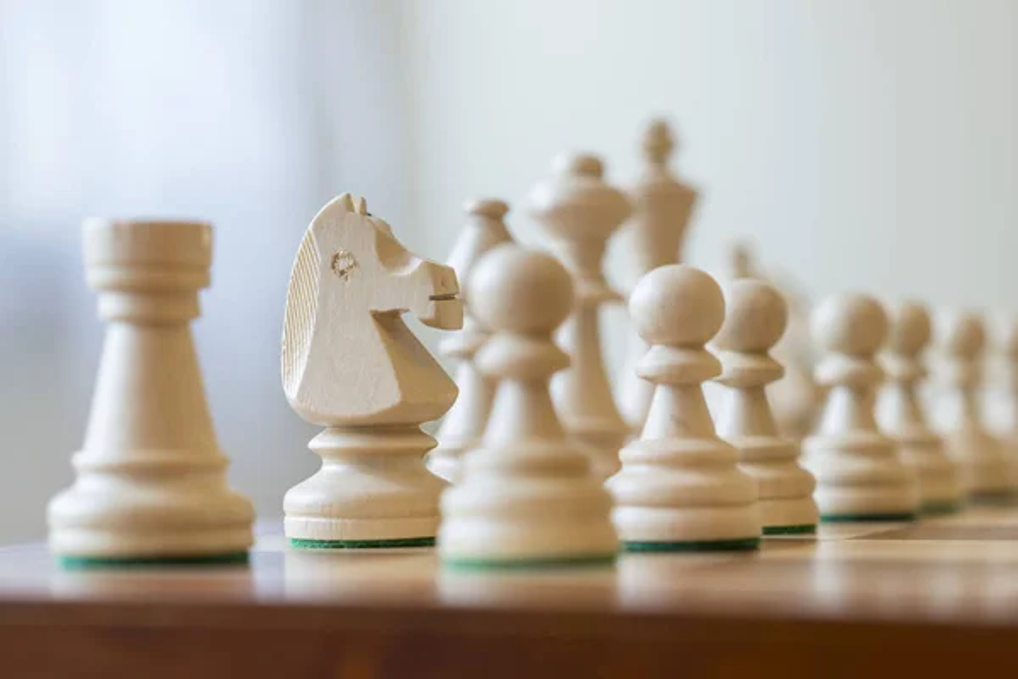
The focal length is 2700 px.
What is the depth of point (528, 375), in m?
0.41
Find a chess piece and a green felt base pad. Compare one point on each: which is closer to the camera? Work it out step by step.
Chess piece: pixel (363, 381), depth ~ 46.1 cm
Green felt base pad: pixel (151, 561), depth ~ 41.5 cm
Depths: 41.5 < 46.1
Closer to the camera: green felt base pad
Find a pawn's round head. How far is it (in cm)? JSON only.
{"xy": [520, 291], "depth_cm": 40.2}
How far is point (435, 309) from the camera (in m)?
0.46
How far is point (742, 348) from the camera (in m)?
0.50
